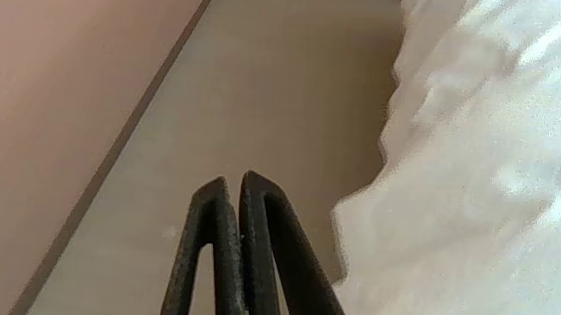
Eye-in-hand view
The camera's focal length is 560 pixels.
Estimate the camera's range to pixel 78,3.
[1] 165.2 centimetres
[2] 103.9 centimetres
[2] 103.9 centimetres
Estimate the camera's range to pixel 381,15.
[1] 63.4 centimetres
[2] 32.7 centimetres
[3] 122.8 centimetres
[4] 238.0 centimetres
[4] 238.0 centimetres
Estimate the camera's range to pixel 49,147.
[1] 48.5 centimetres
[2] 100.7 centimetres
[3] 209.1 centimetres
[2] 100.7 centimetres
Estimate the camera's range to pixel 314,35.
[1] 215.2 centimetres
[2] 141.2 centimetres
[1] 215.2 centimetres
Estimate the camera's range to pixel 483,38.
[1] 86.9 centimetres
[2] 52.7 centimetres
[1] 86.9 centimetres
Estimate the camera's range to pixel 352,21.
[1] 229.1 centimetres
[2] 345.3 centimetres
[1] 229.1 centimetres
